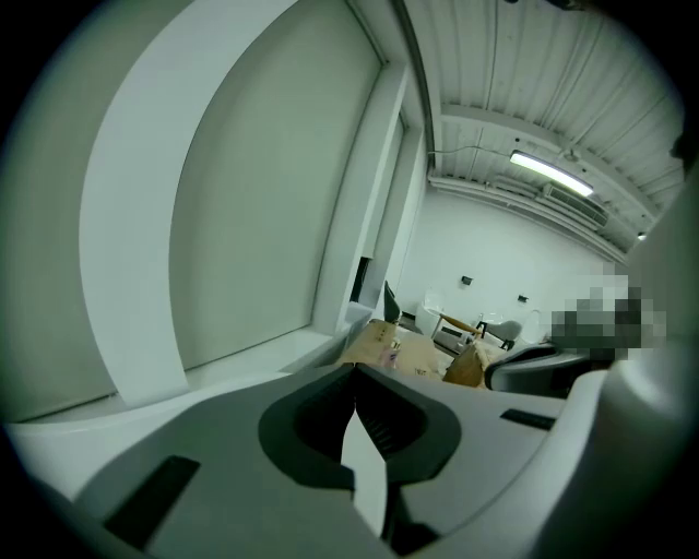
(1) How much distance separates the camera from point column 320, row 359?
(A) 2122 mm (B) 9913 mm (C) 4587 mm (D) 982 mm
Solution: (D) 982 mm
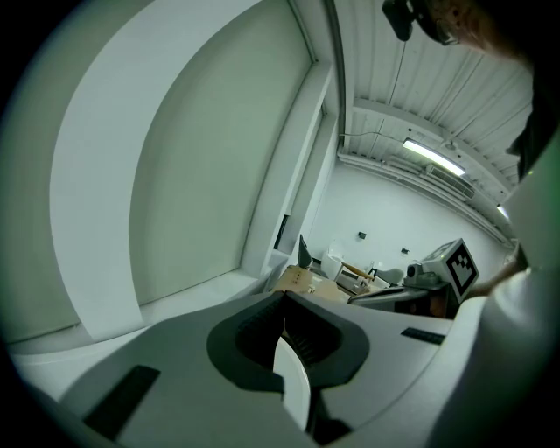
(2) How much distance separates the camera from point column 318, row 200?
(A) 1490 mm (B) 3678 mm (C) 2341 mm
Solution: (C) 2341 mm
